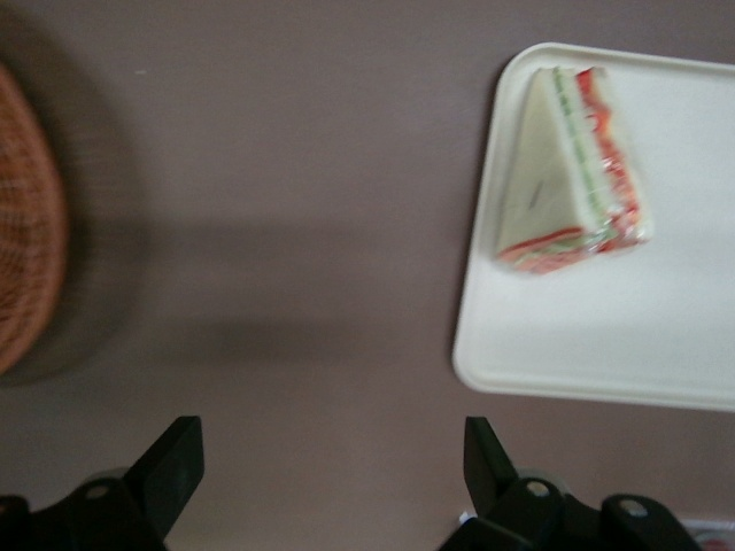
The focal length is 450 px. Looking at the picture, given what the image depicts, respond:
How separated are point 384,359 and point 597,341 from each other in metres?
0.179

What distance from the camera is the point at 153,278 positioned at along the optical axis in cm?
34.8

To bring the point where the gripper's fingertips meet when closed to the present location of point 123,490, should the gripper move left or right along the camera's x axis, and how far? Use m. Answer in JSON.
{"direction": "left", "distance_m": 0.047}

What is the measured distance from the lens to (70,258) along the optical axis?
1.115ft

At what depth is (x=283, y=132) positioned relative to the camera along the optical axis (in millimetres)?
324

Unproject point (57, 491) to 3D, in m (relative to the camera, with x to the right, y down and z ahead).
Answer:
(-0.279, 0.188, 0.396)

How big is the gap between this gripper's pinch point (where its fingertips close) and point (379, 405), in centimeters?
22.7

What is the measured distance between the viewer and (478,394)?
0.383m

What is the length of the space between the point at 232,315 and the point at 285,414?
99 millimetres

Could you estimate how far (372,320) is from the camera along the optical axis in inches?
14.29

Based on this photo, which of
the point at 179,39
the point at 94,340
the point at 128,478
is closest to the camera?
the point at 128,478

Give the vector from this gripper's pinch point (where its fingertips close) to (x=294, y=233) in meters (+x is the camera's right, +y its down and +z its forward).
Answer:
(-0.046, -0.089, 0.180)

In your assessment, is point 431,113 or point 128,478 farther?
point 431,113

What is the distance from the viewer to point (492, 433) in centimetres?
13.5

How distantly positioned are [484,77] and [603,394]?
279 mm

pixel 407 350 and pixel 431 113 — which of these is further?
pixel 407 350

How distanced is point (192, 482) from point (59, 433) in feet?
1.071

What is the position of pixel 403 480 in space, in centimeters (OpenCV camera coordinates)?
(3.0, 18.1, 40.4)

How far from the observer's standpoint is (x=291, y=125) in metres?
0.323

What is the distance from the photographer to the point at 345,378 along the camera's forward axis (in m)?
0.375

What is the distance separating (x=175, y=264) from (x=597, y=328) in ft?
1.134

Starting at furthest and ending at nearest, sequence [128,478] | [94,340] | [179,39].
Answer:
1. [94,340]
2. [179,39]
3. [128,478]

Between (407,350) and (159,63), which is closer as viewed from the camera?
(159,63)

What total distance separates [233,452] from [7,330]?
19.5cm

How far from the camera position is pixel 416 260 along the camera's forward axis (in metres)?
0.351

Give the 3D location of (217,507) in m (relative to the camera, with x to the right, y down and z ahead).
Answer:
(-0.140, 0.208, 0.406)

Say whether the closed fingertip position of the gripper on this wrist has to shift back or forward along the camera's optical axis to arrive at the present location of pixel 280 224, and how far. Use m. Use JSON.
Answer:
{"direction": "forward", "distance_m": 0.177}
